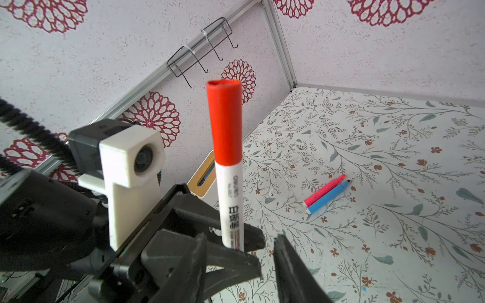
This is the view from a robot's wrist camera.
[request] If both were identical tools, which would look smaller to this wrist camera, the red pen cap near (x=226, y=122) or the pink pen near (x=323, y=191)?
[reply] The pink pen
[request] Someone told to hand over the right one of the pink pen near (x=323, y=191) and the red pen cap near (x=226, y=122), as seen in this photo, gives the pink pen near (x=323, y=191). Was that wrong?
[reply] No
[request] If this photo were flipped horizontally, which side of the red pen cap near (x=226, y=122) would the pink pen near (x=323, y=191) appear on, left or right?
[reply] Left
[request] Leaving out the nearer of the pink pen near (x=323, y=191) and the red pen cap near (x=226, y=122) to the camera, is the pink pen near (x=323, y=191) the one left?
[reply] Yes
